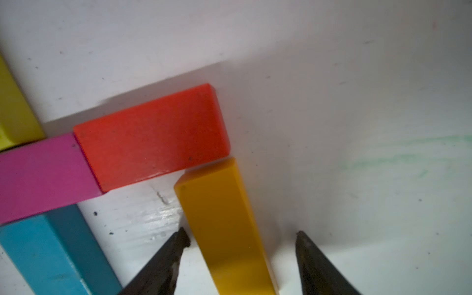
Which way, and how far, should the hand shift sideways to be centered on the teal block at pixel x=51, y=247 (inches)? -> Left: 3.5 in
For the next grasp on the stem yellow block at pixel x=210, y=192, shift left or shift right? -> Left
